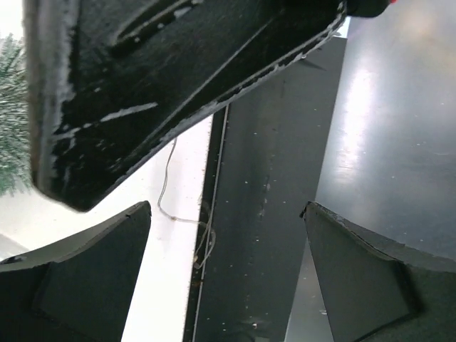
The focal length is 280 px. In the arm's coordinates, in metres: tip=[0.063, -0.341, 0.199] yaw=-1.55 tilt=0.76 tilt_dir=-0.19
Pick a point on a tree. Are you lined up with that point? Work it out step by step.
Tree: at (15, 145)
Going straight down, the gripper lands at: (198, 166)
Gap right in the image ≈ -0.140 m
Gap up in the image ≈ 0.031 m
Image right, in the arm's axes = (cos(yaw), sin(yaw)) = (cos(-1.55), sin(-1.55)) = (0.021, -1.000)
Image up, in the arm's axes = (-sin(yaw), cos(yaw)) = (1.000, 0.021)
Move = gap right × image right + gap up × image up = -0.140 × (0.021, -1.000) + 0.031 × (1.000, 0.021) = (0.028, 0.141) m
Goal = tip + move = (0.063, -0.341) + (0.028, 0.141) = (0.091, -0.200) m
Distance to move = √(0.028² + 0.141²) = 0.144 m
Lined up (within 0.02 m)? 0.144 ≥ 0.02, so no
